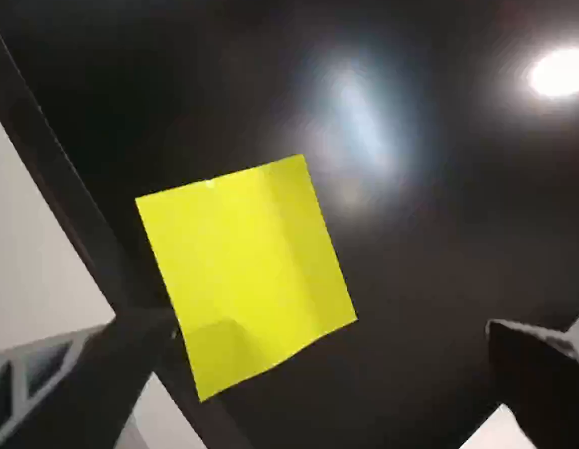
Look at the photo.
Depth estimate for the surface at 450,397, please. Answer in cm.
22.7
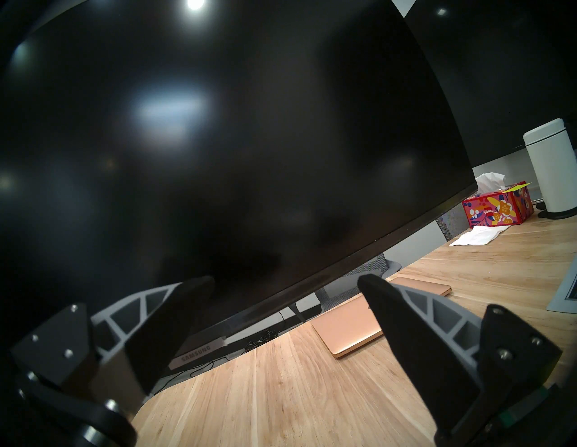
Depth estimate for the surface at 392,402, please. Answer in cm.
25.0
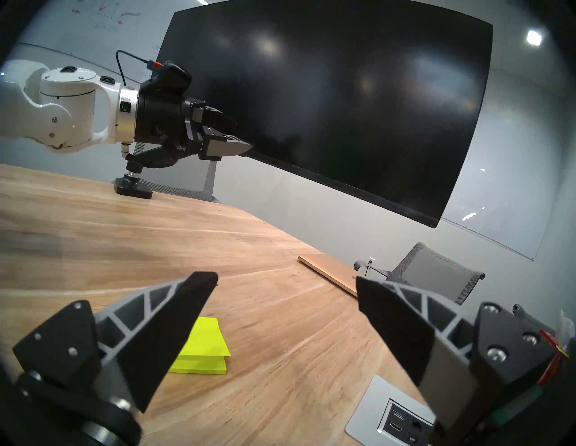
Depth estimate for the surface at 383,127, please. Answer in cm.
32.5
